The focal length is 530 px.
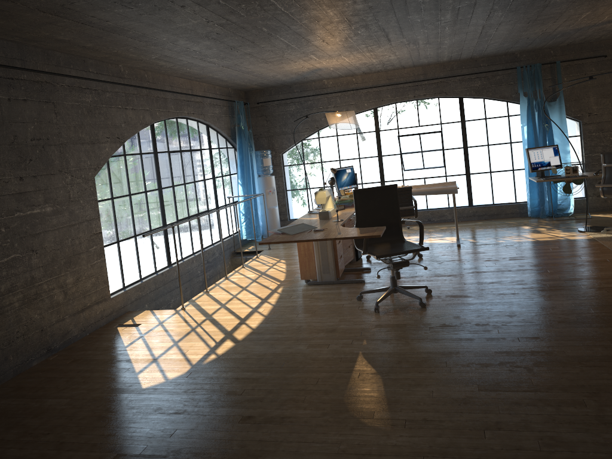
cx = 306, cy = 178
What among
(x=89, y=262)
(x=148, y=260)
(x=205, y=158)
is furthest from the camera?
(x=205, y=158)

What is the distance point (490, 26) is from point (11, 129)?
4.74 m

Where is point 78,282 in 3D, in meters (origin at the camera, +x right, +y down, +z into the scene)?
(-2.00, 0.92, 4.64)

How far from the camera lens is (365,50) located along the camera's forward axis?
6.32 meters

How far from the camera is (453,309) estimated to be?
14.1ft

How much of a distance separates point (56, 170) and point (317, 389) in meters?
2.90

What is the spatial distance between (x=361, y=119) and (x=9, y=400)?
21445 mm

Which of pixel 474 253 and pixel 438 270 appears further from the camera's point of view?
pixel 474 253

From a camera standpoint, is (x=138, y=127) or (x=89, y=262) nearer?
(x=89, y=262)

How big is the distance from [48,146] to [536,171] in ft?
18.1

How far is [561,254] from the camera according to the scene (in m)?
5.64

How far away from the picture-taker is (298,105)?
8899 millimetres

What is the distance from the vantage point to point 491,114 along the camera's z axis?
19.5 meters

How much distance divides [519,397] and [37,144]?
3.93 m

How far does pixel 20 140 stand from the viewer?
4.14m

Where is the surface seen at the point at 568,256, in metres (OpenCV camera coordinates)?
(2.76, 0.82, 5.56)

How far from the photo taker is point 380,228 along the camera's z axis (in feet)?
13.8

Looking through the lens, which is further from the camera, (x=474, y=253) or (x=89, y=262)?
(x=474, y=253)

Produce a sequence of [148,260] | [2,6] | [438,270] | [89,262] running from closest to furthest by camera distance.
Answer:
[2,6] < [89,262] < [438,270] < [148,260]

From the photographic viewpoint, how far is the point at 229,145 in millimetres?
29230

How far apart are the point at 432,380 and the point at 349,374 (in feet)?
1.69

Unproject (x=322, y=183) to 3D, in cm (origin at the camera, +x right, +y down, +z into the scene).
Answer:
(75, 25, 2422)

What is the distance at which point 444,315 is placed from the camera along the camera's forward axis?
13.7ft
